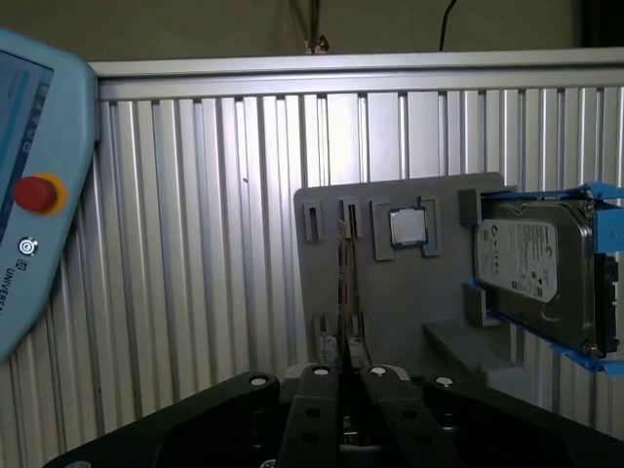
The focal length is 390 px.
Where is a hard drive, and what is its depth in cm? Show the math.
Pixel: (544, 278)
Opposite edges: (546, 197), (546, 338)
Size in the image = 338 − 197 = 141 px
Real size ≈ 10.2 cm
Depth = focal length × real size ÷ size in the image = 390 × 10.2 ÷ 141 = 28.2 cm
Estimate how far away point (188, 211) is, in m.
0.373
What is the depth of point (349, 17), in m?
1.038
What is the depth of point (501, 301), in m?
0.330
